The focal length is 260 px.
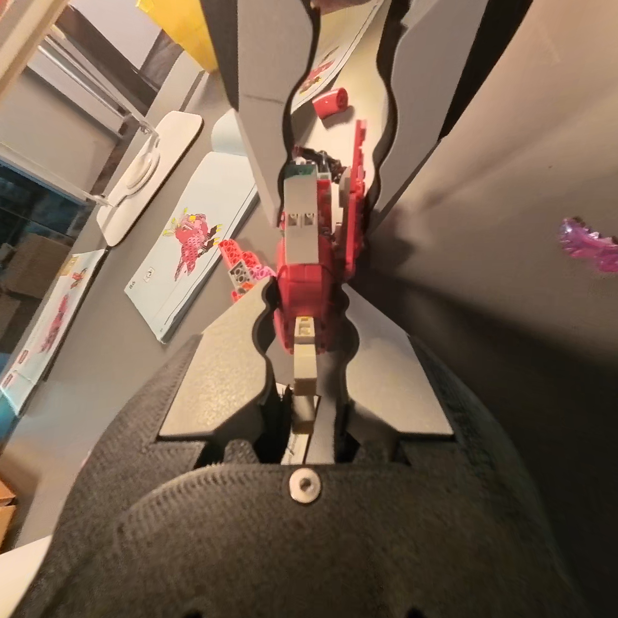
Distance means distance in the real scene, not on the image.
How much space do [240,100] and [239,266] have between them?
116 millimetres

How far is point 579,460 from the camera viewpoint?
0.091 meters

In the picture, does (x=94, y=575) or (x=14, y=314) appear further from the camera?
(x=14, y=314)

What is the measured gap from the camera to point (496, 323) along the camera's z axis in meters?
0.117

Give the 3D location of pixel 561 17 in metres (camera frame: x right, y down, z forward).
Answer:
(0.145, -0.168, 0.149)

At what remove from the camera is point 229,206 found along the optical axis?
25.0 centimetres

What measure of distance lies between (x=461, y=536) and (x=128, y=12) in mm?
5413

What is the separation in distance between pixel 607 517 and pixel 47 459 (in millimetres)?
418

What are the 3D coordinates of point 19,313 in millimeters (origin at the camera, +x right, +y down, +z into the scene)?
(-2358, 41, 2112)

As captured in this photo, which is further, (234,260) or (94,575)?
(234,260)

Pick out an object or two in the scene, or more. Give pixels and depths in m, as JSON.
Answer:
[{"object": "red-and-grey toy-brick model", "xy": [297, 234], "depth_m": 0.119}, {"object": "loose red cylinder brick", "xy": [331, 102], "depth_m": 0.211}]

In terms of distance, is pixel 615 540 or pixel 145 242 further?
pixel 145 242

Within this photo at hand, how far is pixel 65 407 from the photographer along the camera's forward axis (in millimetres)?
285

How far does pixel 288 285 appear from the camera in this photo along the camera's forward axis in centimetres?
11.8

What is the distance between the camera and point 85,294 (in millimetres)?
368

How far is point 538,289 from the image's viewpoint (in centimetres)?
11.3

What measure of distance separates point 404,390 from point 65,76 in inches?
183.39

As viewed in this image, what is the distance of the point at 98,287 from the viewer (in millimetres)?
352
